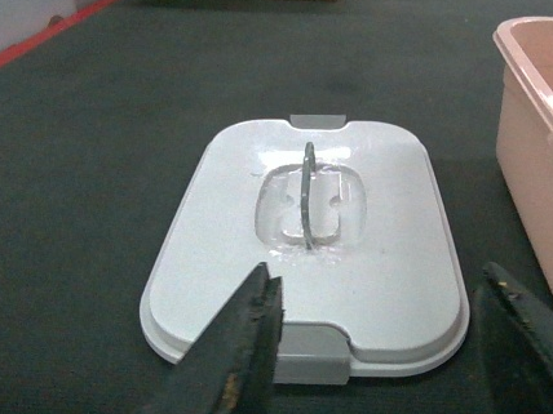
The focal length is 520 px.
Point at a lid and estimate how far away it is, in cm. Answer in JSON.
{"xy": [327, 201], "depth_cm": 46.8}
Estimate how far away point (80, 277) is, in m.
0.403
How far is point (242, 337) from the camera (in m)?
0.077
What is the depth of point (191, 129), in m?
0.624
